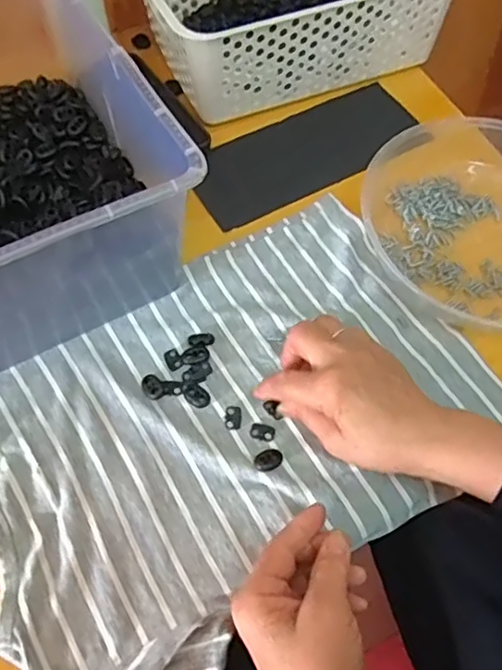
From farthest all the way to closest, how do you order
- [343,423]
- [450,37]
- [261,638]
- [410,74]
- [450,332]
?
1. [450,37]
2. [410,74]
3. [450,332]
4. [343,423]
5. [261,638]

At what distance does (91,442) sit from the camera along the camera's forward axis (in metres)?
0.464

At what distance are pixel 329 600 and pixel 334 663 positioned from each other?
3.1 cm

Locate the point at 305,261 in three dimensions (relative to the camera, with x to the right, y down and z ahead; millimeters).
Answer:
(49, -65, 545)

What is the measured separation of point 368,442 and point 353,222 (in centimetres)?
23.2

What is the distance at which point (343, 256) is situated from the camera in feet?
1.778

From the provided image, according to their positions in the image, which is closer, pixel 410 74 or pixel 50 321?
pixel 50 321

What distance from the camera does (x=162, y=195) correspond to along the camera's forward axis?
0.394 metres

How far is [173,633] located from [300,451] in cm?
14.8

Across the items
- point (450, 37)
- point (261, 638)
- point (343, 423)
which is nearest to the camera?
point (261, 638)

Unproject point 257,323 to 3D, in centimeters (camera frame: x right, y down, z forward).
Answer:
(0.6, -1.0, 51.3)

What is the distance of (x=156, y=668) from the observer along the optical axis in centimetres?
40.4

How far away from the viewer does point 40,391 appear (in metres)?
0.484

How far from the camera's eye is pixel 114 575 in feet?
1.370

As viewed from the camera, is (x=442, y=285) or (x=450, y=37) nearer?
(x=442, y=285)

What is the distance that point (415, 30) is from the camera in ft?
2.065

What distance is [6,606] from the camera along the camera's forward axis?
15.98 inches

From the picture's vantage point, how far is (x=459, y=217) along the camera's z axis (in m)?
0.568

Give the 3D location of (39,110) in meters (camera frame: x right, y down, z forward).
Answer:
(-0.195, -0.207, 0.569)

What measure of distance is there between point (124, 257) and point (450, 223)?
11.73 inches

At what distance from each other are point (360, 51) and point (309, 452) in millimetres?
419

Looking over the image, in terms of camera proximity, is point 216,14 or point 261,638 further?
point 216,14

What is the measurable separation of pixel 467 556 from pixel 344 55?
487mm
